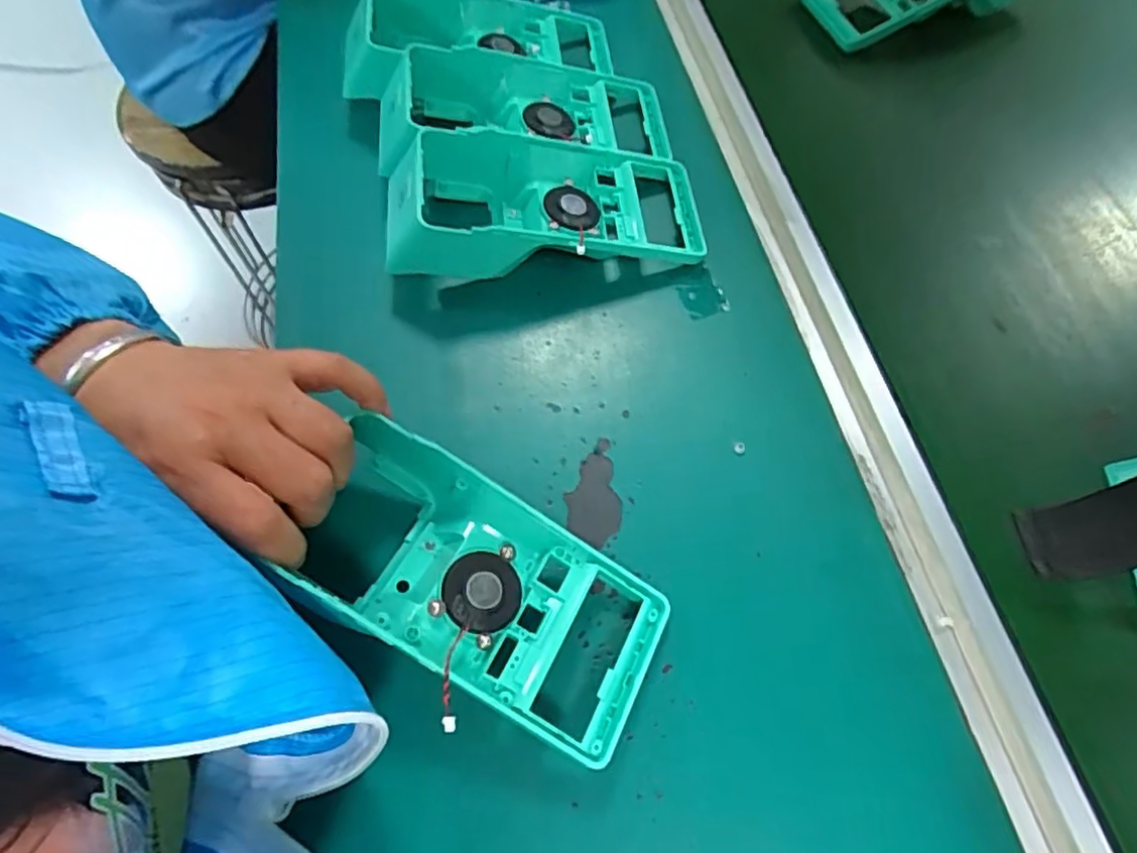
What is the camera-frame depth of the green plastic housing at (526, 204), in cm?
38.8
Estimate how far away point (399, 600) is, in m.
0.250
